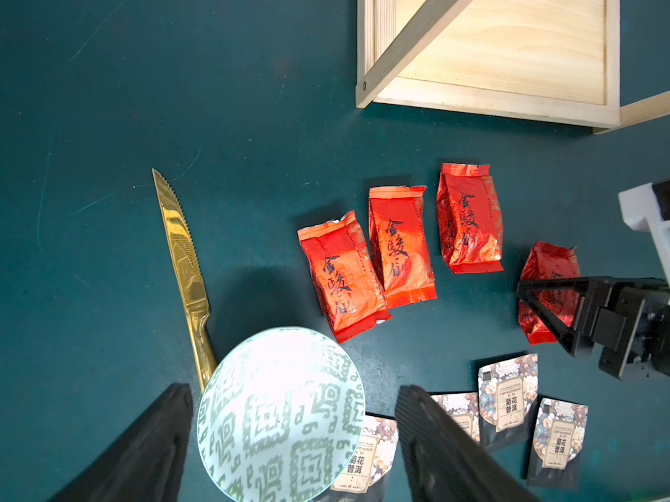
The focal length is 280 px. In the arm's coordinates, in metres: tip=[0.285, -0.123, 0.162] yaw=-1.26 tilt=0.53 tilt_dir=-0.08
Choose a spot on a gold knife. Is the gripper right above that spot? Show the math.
Gold knife: pixel (185, 260)
Spot straight below the gripper: (257, 308)
Gap right in the picture ≈ -0.059 m
Gap up in the picture ≈ 0.040 m
Picture right, in the arm's axes = (cos(yaw), sin(yaw)) = (cos(-1.26), sin(-1.26)) = (0.306, -0.952)
Picture up, in the arm's axes = (-sin(yaw), cos(yaw)) = (0.952, 0.306)
Move = gap right * picture right + gap up * picture up = -0.059 * (0.306, -0.952) + 0.040 * (0.952, 0.306) = (0.020, 0.068) m
Target = tip + move = (0.285, -0.123) + (0.020, 0.068) = (0.305, -0.055) m
Length of the move = sqrt(0.020^2 + 0.068^2) = 0.071 m
Lined up (within 0.02 m)? 0.071 >= 0.02, so no
